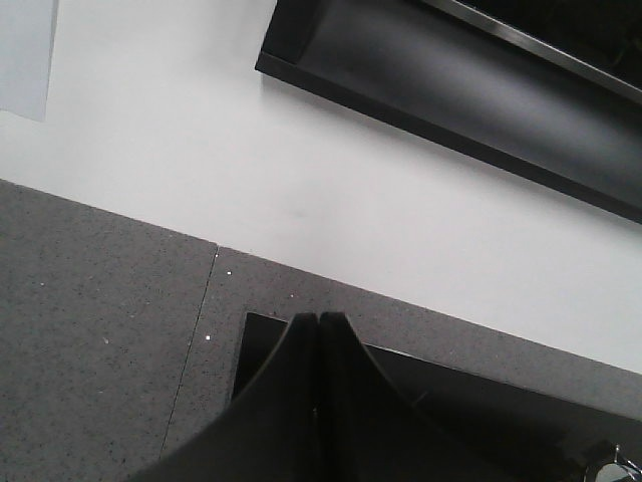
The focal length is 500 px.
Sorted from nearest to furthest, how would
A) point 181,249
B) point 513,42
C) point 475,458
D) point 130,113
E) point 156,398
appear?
1. point 475,458
2. point 513,42
3. point 156,398
4. point 130,113
5. point 181,249

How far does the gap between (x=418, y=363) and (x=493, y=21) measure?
448mm

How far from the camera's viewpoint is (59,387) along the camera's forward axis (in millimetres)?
502

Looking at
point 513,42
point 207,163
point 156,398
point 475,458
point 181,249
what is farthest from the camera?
point 181,249

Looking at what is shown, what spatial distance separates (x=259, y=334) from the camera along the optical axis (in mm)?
630

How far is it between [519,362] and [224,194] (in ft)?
1.711

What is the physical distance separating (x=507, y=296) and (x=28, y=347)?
0.636m

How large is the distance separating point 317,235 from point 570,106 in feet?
1.135

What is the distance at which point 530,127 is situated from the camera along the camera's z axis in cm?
51.9

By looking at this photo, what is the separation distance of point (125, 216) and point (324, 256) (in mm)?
282

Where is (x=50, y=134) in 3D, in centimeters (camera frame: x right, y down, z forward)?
(-32.3, -12.5, 59.3)

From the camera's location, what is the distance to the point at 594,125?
0.519m

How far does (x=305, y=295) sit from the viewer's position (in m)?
0.710

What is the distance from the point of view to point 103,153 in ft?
2.001

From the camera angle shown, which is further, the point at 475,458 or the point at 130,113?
the point at 130,113

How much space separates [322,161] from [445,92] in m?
0.175

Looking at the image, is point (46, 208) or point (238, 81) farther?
point (46, 208)

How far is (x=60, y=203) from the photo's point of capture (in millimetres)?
654

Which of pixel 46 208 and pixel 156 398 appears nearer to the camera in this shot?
pixel 156 398

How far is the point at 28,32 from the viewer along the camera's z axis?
500mm

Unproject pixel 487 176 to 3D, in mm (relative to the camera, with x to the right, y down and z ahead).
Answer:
(207, -76, 614)

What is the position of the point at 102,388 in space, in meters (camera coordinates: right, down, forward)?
(-0.225, 0.155, 0.518)

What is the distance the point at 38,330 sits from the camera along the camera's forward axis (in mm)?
532
